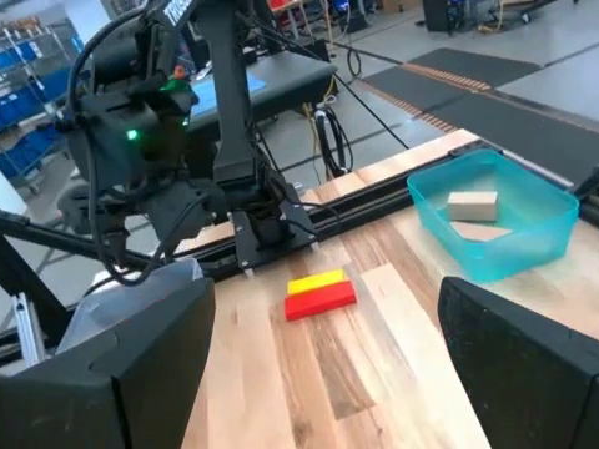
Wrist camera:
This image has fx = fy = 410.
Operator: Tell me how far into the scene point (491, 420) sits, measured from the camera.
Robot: Around 3.3 in
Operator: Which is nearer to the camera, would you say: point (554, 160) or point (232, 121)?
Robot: Point (232, 121)
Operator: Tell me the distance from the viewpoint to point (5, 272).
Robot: Around 21.5 in
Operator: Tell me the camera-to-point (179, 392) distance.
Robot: Around 3.2 in
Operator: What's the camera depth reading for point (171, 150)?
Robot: Around 15.8 in
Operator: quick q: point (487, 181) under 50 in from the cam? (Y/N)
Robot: Y
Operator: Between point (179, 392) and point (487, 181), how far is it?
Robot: Around 24.3 in
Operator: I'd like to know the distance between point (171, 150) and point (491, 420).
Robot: Around 14.8 in
